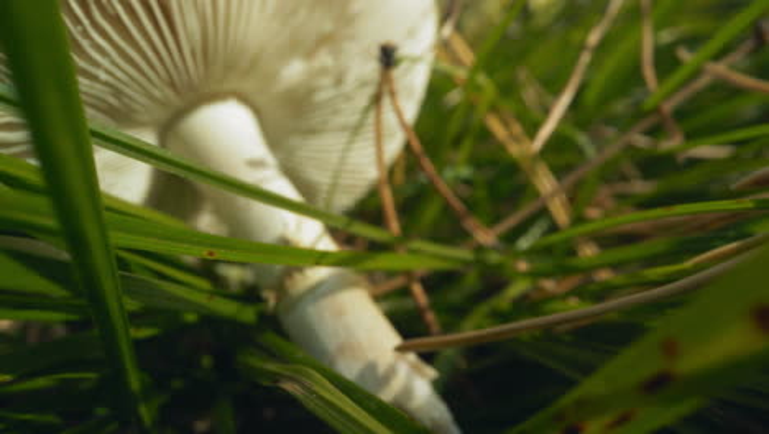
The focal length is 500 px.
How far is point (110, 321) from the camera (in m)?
0.08
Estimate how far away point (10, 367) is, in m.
0.10
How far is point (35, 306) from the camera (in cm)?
9.6
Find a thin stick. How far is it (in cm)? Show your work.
Position in the image: (570, 316)
Edges: (396, 349), (748, 253)
Size in pixels = √((748 − 396)² + (349 − 253)²) = 365 px
Physical size ≈ 7.0 cm
Distance from the camera = focal length × physical size / size in pixels = 500 × 7.0 / 365 = 9.6 cm
